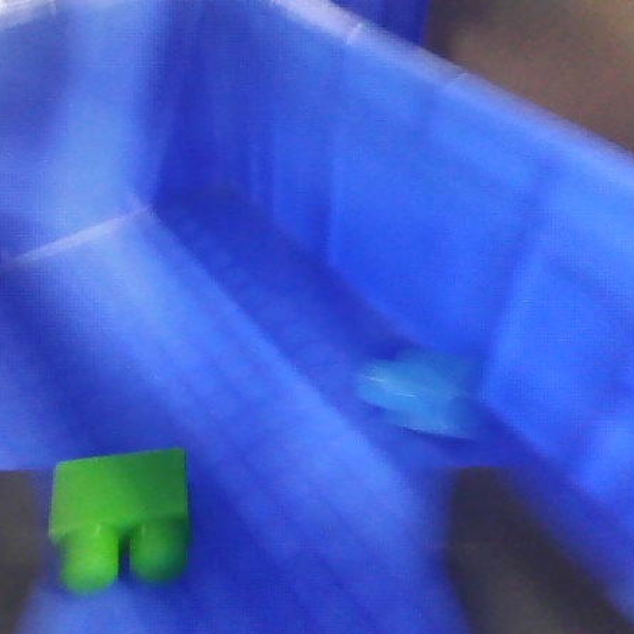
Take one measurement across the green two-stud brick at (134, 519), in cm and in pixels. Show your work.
Actual size ≈ 6.4 cm
Edge pixels: (51, 529), (187, 514)
Size in the image = sqrt((187 - 51)^2 + (529 - 514)^2) = 137 px
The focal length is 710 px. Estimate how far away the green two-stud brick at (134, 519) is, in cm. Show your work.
Depth = focal length * actual size / size in the image = 710 * 6.4 / 137 = 33.2 cm
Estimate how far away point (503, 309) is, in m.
0.358
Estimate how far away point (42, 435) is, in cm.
40.4
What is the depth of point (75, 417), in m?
0.413
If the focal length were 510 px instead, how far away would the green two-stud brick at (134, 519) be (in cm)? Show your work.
Depth = focal length * actual size / size in the image = 510 * 6.4 / 137 = 23.8 cm
